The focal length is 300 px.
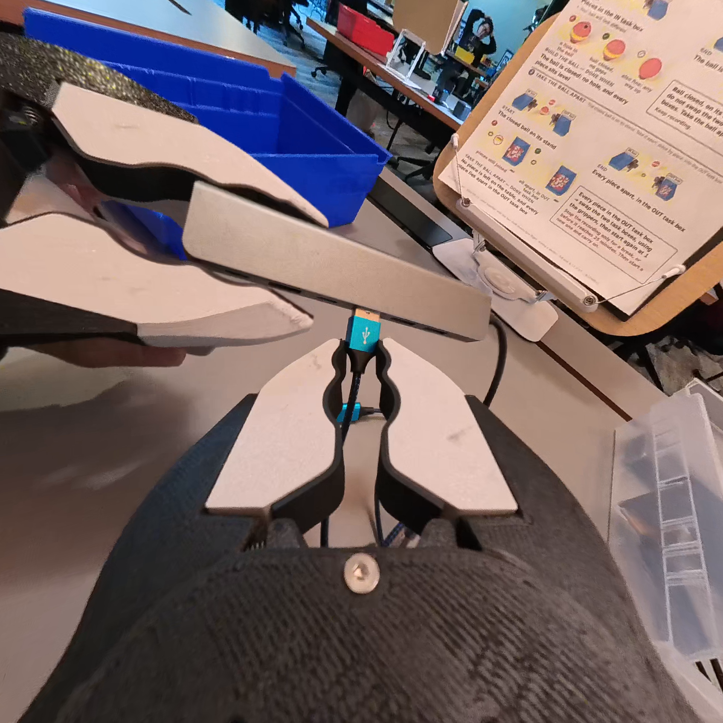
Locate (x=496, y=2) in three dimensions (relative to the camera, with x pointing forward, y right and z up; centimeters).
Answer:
(472.8, 210.4, 559.6)

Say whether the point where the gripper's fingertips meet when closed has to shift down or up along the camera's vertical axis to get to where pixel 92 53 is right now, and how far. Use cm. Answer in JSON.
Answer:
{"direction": "up", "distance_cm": 28.4}

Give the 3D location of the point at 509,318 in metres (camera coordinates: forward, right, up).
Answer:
(0.469, 0.229, 0.067)

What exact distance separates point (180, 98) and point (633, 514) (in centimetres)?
66.0

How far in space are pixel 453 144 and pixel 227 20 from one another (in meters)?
0.739

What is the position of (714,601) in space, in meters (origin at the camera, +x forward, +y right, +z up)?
(0.186, 0.216, -0.147)

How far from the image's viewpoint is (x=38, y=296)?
8.2 cm

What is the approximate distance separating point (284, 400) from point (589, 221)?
42.7cm

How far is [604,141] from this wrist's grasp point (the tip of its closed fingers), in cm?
41.2

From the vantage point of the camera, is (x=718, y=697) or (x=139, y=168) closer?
(x=139, y=168)

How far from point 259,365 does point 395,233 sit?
35.3 centimetres

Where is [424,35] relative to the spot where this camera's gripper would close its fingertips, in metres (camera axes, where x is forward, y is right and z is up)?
(1.319, 0.302, 1.565)

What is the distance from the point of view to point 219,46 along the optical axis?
56.0 cm

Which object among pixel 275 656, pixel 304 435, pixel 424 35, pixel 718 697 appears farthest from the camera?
pixel 424 35

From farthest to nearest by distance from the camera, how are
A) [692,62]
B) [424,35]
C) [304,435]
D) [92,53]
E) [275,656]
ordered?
[424,35]
[692,62]
[92,53]
[304,435]
[275,656]

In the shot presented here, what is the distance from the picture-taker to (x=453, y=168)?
0.388 meters

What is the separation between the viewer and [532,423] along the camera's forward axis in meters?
0.349

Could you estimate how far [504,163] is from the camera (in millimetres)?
374

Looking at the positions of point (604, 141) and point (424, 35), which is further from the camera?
point (424, 35)

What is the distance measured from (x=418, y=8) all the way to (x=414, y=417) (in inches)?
85.26

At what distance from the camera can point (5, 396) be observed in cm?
17.7

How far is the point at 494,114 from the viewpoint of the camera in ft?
1.220

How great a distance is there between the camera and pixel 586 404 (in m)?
0.415

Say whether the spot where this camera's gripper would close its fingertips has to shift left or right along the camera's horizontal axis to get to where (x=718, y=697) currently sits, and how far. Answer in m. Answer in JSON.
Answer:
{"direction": "right", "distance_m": 0.213}

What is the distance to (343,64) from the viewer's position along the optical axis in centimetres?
172.9

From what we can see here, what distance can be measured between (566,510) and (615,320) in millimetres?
403

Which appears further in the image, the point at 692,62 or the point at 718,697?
the point at 692,62
